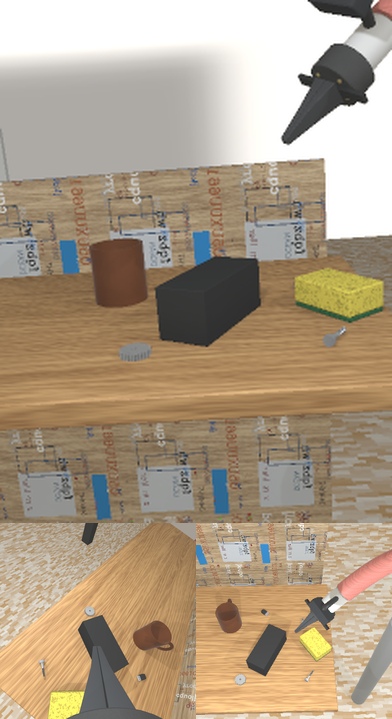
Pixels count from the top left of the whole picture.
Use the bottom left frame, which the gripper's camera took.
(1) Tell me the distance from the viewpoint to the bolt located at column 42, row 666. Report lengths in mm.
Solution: 300 mm.
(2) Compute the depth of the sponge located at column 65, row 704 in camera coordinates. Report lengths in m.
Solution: 0.261 m.
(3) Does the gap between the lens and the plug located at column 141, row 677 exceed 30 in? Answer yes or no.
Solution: No.
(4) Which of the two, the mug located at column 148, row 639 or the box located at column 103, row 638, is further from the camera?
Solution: The mug.
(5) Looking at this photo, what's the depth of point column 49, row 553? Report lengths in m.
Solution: 1.742 m.
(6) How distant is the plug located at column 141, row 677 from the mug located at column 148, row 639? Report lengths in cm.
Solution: 12.2 cm.
